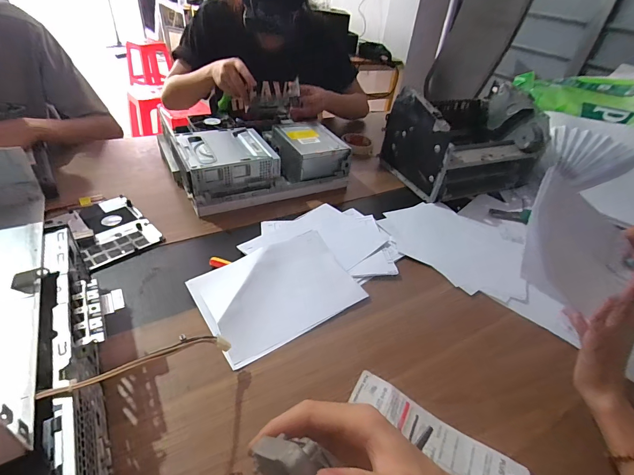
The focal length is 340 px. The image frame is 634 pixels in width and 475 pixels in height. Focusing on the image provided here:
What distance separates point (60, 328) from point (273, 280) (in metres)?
0.248

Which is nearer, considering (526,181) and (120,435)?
(120,435)

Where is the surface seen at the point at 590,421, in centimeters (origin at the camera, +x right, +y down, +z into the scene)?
(31.3, 21.0, 38.8)

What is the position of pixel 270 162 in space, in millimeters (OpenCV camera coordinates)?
(-89, -142, 646)

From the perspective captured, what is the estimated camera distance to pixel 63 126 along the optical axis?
77.6cm

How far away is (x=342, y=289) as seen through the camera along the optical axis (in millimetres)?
496

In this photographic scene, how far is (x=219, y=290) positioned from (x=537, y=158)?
0.832 metres

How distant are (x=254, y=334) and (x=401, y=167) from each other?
563 millimetres

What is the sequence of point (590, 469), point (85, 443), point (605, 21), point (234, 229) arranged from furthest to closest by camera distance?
point (605, 21) → point (234, 229) → point (590, 469) → point (85, 443)

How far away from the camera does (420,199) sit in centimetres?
75.1

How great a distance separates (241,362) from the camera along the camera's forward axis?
0.400 metres

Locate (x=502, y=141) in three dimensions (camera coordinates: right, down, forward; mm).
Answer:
(495, -256, 907)

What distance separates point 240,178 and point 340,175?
218 mm

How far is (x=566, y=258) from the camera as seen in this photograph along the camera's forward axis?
0.522 m

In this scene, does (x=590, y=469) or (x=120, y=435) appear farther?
(x=590, y=469)

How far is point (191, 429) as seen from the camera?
34.5 centimetres

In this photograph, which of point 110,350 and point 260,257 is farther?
point 260,257

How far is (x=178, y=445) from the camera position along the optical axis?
1.089 ft

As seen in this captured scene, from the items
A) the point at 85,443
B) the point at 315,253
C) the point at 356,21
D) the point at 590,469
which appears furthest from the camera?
the point at 356,21

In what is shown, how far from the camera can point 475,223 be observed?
698 mm

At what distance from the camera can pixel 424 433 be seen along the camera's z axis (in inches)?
14.14

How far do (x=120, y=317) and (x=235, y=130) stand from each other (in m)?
0.443

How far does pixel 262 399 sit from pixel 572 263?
1.606 ft
